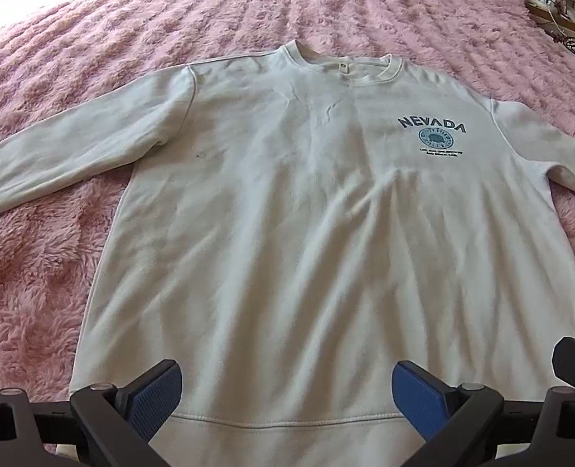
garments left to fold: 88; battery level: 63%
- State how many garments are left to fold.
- 88 garments.
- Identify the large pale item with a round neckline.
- It is an off-white long-sleeved top, like a sweatshirt, laid out flat.
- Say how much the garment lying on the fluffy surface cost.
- Can't tell from the photo.
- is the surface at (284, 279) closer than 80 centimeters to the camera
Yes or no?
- Yes.
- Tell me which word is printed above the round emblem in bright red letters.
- NEVADA, but the letters are dark, not red.
